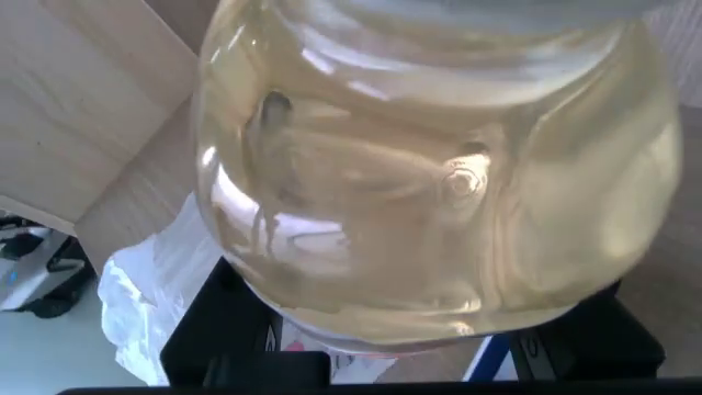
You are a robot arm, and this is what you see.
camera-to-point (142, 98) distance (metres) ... 0.55
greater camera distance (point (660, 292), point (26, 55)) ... point (26, 55)
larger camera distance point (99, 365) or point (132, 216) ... point (99, 365)
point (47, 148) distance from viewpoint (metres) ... 0.50
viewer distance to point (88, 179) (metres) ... 0.55
